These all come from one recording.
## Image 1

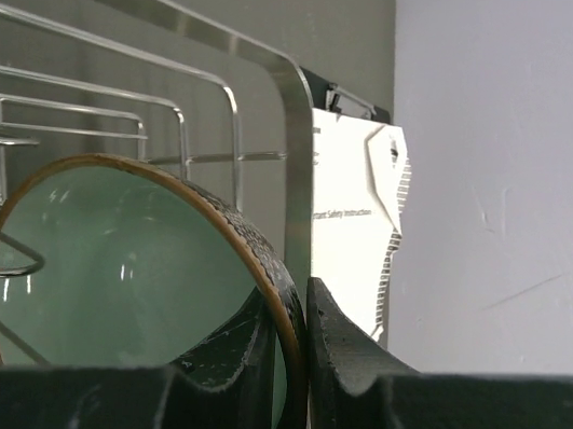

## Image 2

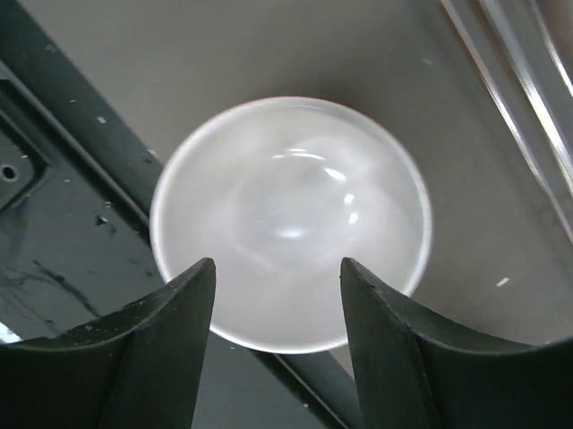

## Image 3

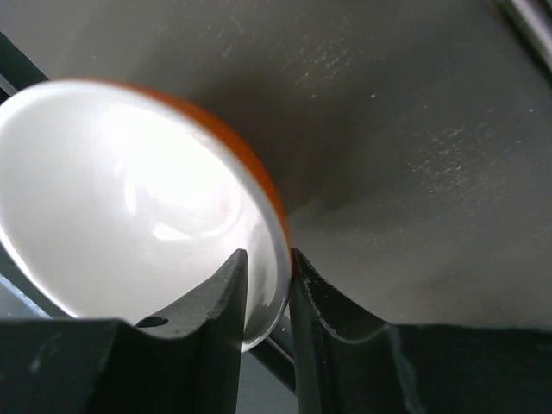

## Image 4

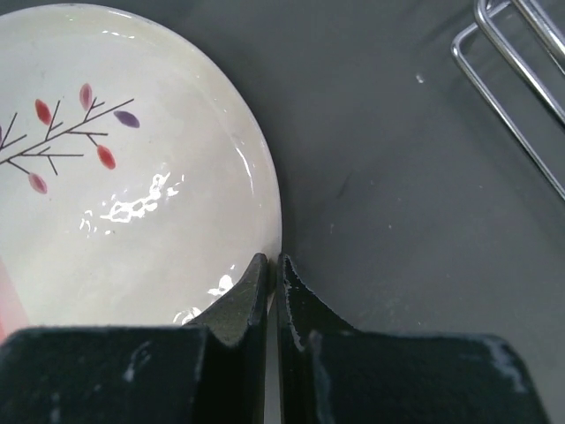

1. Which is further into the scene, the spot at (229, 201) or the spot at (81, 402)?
The spot at (229, 201).
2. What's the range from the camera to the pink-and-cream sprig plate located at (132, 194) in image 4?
Roughly 16.2 cm.
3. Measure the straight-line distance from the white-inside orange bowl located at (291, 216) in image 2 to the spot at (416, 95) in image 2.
Roughly 9.1 cm.
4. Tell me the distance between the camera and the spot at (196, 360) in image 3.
Roughly 5.9 cm.
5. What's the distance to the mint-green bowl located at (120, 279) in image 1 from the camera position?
Roughly 17.0 cm.
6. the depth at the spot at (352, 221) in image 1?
Roughly 44.2 cm.
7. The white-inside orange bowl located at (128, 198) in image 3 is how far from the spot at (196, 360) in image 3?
Roughly 11.8 cm.
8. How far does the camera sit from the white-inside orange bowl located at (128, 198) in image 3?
Roughly 15.8 cm.
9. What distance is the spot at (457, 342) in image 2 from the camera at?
Roughly 6.5 cm.
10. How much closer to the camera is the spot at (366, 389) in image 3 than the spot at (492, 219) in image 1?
48.8 cm.
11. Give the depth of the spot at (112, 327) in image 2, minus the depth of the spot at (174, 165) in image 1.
-18.0 cm.
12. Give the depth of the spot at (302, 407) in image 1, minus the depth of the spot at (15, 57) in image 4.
-5.7 cm.
